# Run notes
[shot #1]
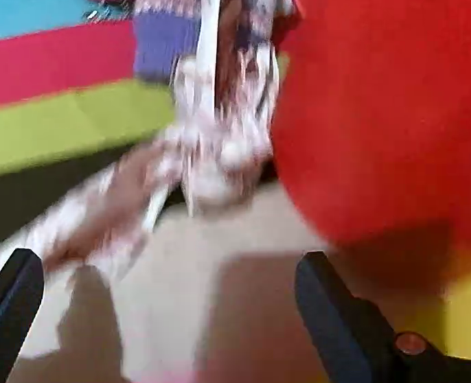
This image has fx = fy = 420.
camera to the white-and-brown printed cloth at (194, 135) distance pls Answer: 15.8 centimetres.
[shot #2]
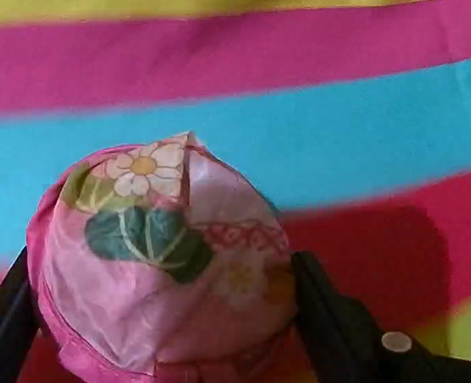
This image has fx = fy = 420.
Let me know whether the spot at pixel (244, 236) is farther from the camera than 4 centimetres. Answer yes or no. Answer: Yes.
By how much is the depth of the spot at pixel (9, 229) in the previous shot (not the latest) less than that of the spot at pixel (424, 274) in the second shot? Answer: 2.4 centimetres.
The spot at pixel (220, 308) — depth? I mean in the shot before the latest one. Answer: 14.9 centimetres.
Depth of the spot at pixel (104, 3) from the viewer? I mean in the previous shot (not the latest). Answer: 25.7 centimetres.
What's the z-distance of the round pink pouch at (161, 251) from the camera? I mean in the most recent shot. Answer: 9.5 centimetres.
